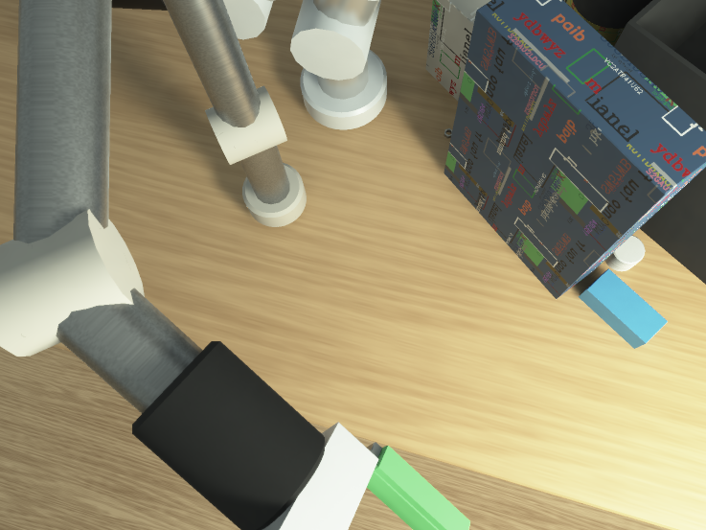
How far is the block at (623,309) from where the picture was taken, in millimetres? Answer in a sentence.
Looking through the camera, the block at (623,309) is about 602mm away.
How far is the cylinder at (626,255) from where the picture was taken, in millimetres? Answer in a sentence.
Looking through the camera, the cylinder at (626,255) is about 622mm away.
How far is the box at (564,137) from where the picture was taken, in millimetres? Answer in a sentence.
Looking through the camera, the box at (564,137) is about 447mm away.
